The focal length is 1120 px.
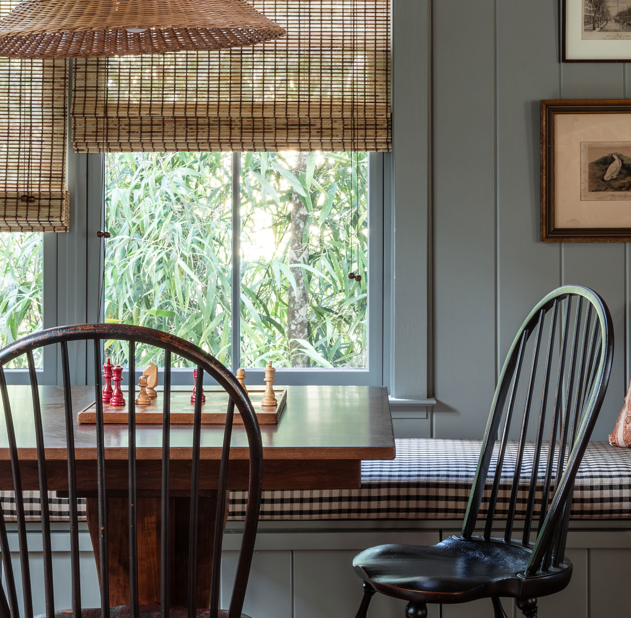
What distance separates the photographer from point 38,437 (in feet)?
5.45

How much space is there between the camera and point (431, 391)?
319 cm

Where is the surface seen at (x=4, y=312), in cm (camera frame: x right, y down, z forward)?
(-91, 1, 339)

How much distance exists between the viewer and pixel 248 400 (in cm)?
169

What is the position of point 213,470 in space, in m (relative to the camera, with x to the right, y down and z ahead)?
(-0.18, 0.29, 2.01)

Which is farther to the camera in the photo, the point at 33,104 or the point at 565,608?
the point at 33,104

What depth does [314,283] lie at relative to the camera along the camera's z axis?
332cm

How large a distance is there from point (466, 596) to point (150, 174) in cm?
176

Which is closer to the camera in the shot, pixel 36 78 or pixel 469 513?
pixel 469 513

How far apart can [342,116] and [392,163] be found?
0.65 feet

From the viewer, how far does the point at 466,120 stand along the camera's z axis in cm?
315

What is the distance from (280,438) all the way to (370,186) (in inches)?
53.7

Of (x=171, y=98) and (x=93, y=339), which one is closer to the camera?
(x=93, y=339)

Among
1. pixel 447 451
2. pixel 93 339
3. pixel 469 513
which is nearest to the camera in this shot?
pixel 93 339

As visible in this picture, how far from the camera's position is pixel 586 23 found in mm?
3099

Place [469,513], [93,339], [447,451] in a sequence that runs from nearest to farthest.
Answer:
[93,339] → [469,513] → [447,451]

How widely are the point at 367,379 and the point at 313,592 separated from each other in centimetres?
77

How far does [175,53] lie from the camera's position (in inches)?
123

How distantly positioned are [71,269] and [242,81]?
29.2 inches

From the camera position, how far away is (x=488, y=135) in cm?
315

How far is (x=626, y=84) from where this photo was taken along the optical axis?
311cm

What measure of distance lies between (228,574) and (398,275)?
966 mm

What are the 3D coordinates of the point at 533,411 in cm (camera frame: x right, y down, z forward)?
(62, 29, 314)
